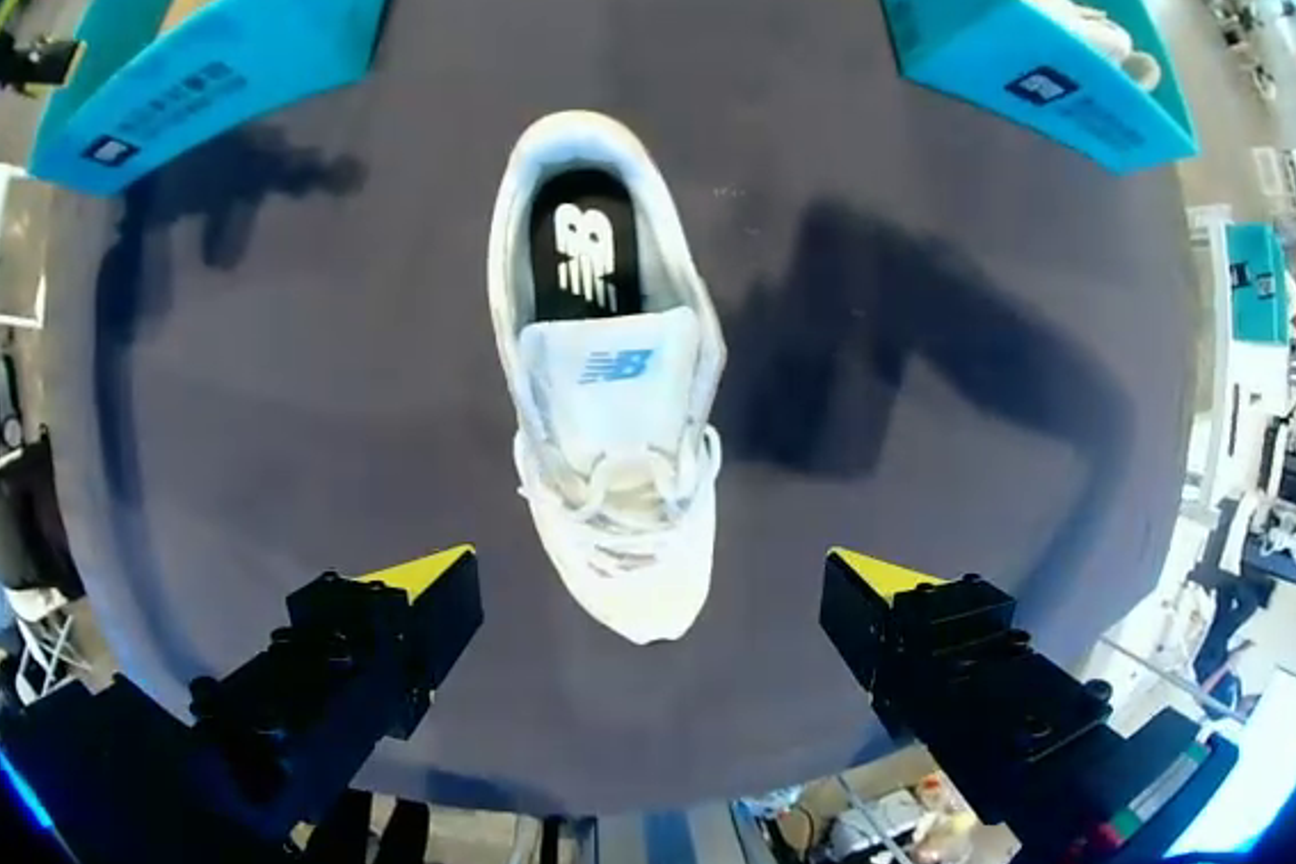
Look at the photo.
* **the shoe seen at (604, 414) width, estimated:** 3.3in.
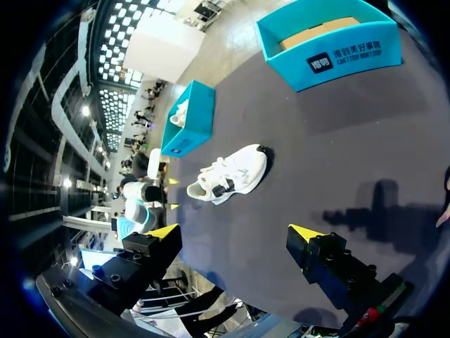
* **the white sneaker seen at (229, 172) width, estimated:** 4.4in.
